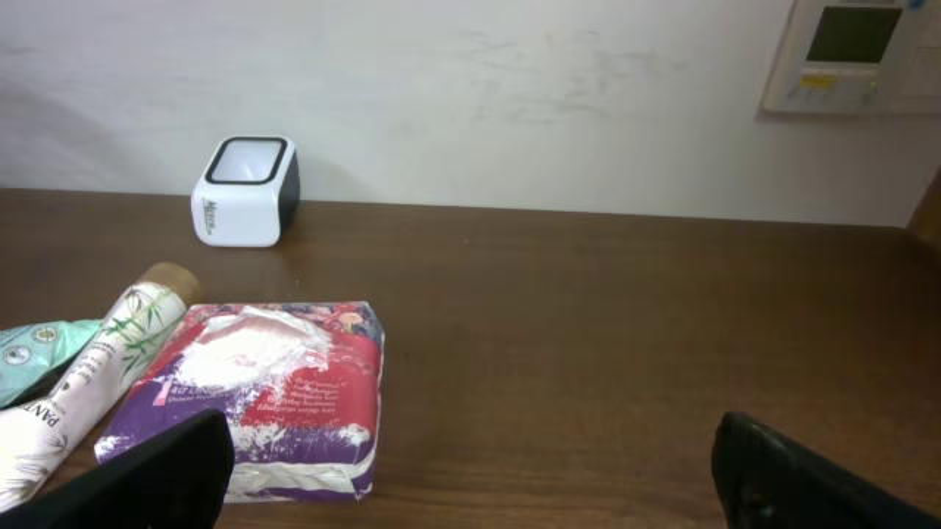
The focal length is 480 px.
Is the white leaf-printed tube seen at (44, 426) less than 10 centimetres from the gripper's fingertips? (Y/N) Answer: N
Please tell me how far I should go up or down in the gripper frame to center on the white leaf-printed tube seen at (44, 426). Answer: 11.7 centimetres down
